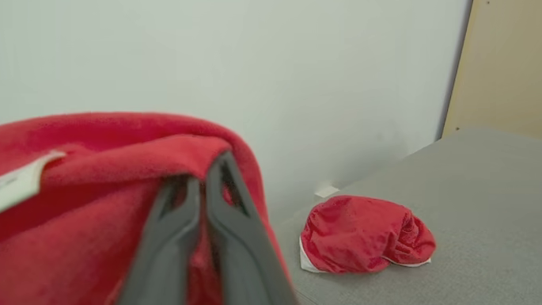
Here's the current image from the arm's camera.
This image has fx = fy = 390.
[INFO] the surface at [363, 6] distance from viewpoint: 42.1 inches.
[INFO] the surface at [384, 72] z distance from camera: 50.2 inches.
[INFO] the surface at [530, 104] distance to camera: 55.0 inches.
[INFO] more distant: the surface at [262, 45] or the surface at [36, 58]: The surface at [262, 45].
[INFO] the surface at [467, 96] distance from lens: 59.1 inches.
